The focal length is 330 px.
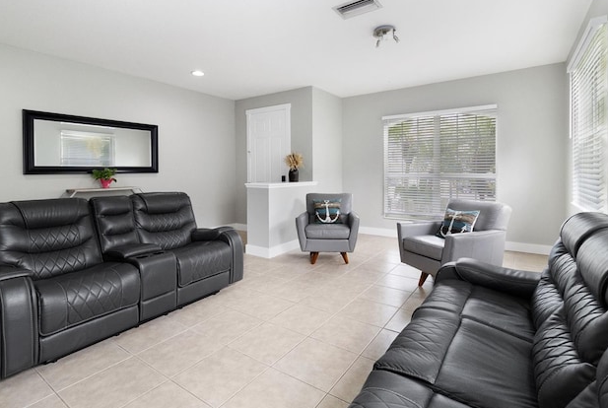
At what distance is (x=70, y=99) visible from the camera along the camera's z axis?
4.30 m

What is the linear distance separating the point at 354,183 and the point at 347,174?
232 mm

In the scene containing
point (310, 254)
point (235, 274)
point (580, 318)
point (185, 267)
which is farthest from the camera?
point (310, 254)

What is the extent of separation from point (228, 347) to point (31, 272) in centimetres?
135

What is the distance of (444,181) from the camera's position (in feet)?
17.7

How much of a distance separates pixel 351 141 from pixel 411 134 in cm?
115

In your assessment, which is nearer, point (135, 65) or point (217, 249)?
point (217, 249)

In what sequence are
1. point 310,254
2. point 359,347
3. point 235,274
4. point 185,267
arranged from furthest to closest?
point 310,254, point 235,274, point 185,267, point 359,347

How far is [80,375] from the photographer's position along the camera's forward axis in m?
2.03

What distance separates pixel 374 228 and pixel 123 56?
15.6 feet

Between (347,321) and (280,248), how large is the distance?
232 cm

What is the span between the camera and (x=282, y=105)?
585 cm

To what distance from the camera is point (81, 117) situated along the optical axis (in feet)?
14.4

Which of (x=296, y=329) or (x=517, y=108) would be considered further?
(x=517, y=108)

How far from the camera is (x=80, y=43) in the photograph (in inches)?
147

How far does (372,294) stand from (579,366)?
231cm

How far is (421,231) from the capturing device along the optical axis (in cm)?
371

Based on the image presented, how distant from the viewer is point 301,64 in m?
4.42

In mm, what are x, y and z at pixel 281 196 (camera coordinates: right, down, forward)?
(-334, -110, 4889)

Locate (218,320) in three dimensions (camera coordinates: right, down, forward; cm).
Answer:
(-71, 97, 275)

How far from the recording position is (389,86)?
18.3 ft

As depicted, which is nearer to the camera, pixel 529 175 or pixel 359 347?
pixel 359 347

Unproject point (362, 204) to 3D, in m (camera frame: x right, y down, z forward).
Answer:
(1.12, 0.01, 6.30)
